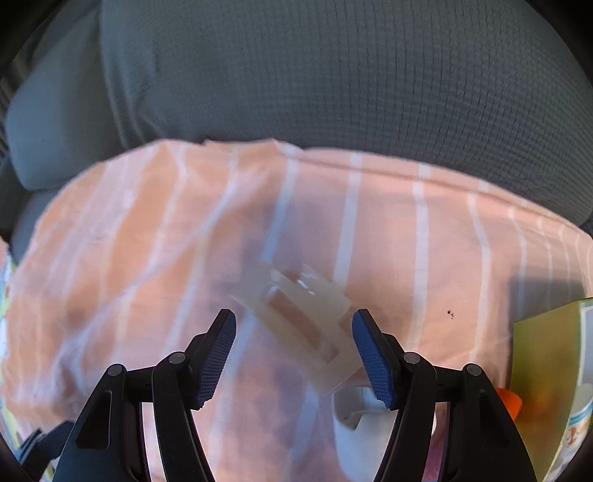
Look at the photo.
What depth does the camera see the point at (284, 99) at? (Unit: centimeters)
15.4 cm
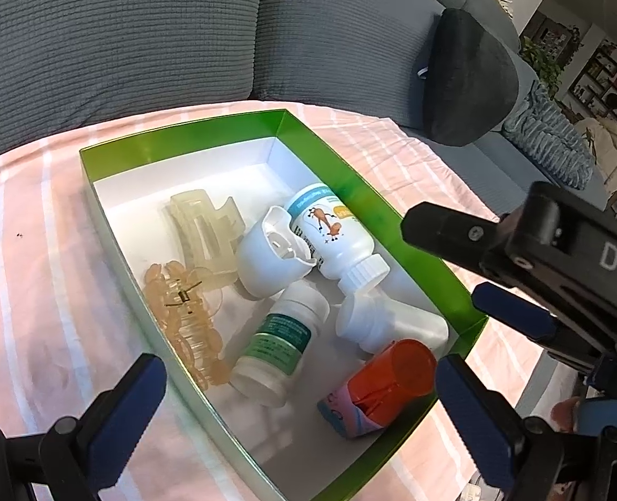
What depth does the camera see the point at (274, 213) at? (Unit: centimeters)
22.0 cm
